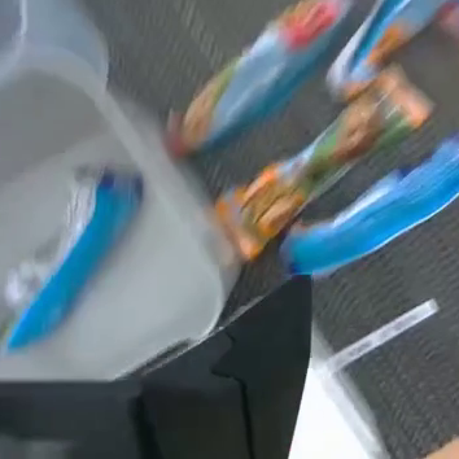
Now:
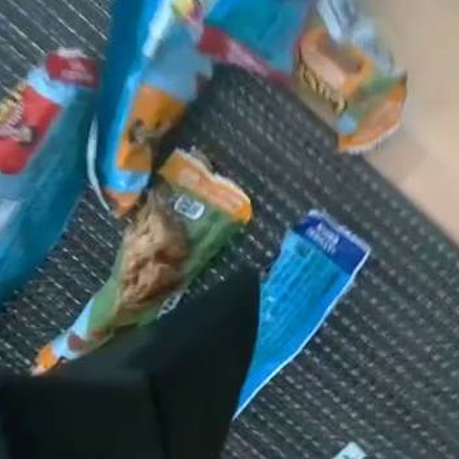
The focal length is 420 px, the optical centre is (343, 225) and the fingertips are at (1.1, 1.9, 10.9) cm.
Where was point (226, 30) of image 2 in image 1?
out of view
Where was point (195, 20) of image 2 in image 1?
out of view
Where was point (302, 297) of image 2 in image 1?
[446, 181]
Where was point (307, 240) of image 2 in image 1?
out of view
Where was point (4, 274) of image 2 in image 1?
[249, 114]
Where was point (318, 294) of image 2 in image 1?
[453, 182]
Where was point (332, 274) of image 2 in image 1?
out of view
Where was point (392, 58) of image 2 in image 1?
out of view
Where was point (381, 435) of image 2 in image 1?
[452, 298]
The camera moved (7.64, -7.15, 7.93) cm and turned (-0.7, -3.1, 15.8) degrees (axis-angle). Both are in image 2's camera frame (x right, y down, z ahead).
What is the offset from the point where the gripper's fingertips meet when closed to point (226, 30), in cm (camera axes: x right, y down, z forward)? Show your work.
Match in image 1: out of view, so can't triangulate
Depth by eye: about 13.2 cm
Right of the camera = (x - centre x) * depth / focal length = (226 - 343) * 13.2 / 420 = -3.7 cm
Down from the camera = (y - centre y) * depth / focal length = (30 - 225) * 13.2 / 420 = -6.1 cm
Offset = (right, down, depth) - fingertips = (-3.7, -6.1, 13.2) - (1.1, 1.9, 10.9) = (-4.8, -8.0, 2.3) cm
Would closing now pinch that exact spot? no
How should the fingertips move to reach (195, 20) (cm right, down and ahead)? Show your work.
Match in image 1: out of view, so can't triangulate
Depth by eye: about 13.2 cm
Right of the camera = (x - centre x) * depth / focal length = (195 - 343) * 13.2 / 420 = -4.7 cm
Down from the camera = (y - centre y) * depth / focal length = (20 - 225) * 13.2 / 420 = -6.4 cm
Offset = (right, down, depth) - fingertips = (-4.7, -6.4, 13.2) - (1.1, 1.9, 10.9) = (-5.8, -8.3, 2.3) cm
Would closing now pinch that exact spot? no
